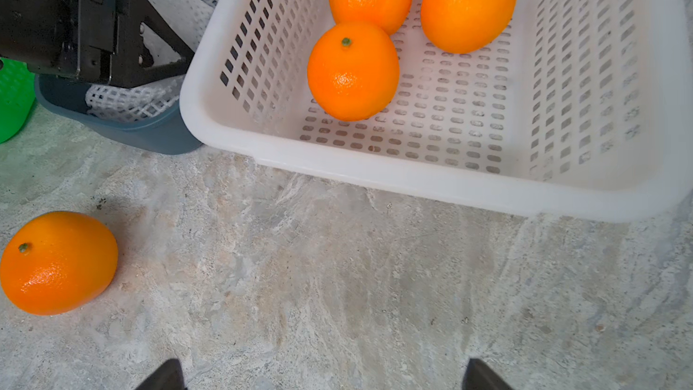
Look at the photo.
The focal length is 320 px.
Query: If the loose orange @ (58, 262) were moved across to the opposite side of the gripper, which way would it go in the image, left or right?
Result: right
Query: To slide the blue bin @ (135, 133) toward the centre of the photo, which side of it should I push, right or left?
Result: left
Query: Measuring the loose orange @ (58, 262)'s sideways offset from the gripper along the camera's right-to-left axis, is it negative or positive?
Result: positive
